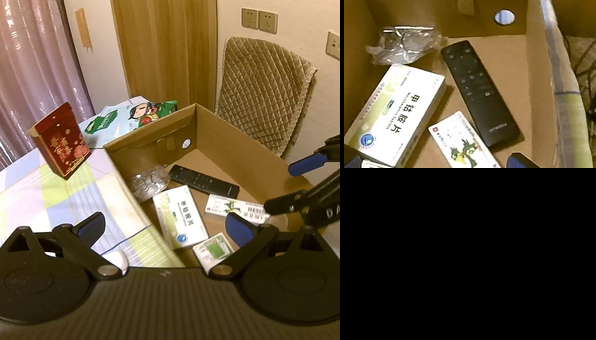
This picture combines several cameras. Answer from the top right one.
Q: Set the gripper width for the black remote located at (480, 93): how wide is it? Give it in cm.
A: Approx. 4.0 cm.
Q: Need depth of the narrow white box located at (473, 166) from the camera. Give it in cm.
A: Approx. 28.3 cm.
